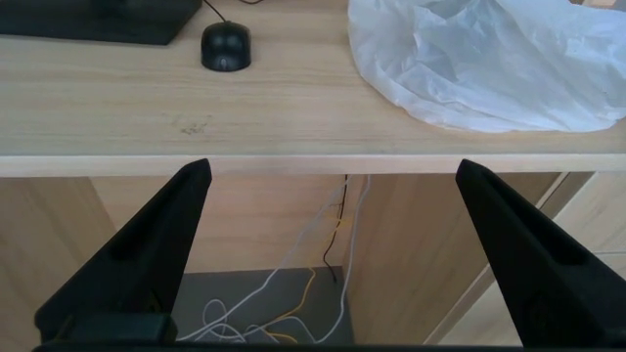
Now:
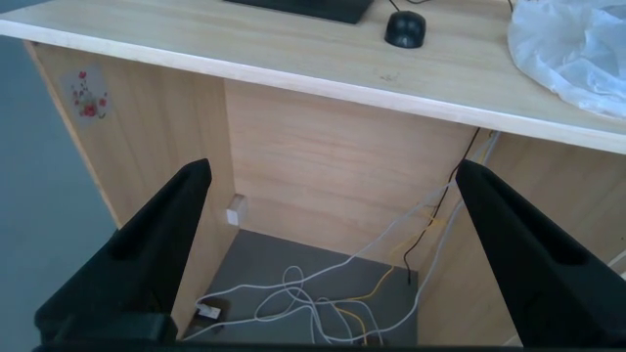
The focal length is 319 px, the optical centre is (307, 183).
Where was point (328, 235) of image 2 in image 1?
[242, 256]
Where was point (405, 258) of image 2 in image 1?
[324, 259]
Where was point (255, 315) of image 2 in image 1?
out of view
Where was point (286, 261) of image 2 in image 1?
[203, 297]
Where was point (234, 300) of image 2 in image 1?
out of view
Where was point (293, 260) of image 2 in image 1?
[211, 293]
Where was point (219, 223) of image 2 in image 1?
hidden
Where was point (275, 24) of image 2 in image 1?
[45, 65]
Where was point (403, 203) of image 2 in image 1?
[309, 208]
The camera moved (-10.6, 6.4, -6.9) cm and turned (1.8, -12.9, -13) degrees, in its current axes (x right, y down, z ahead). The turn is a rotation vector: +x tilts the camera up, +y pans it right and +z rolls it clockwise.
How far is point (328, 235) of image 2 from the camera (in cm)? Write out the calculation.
Match in image 1: (242, 256)
Lens distortion: small
Without the rotation = (242, 256) rotated by (-1.8, 12.9, 13) degrees = (298, 256)
Parallax in x = 298 - 328 = -30 px
Pixels from centre = 298 - 307 = -9 px
Depth = (focal length * move right - pixels from centre * move ahead) / parallax = (319 * (-10.6) - (-9) * (-6.9)) / (-30) = (-3381.4 - 62.1) / (-30) = -3443.5 / (-30) = 114.8 cm
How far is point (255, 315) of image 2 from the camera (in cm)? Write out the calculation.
Match in image 1: out of view, so can't triangulate
Depth ≈ 104.6 cm
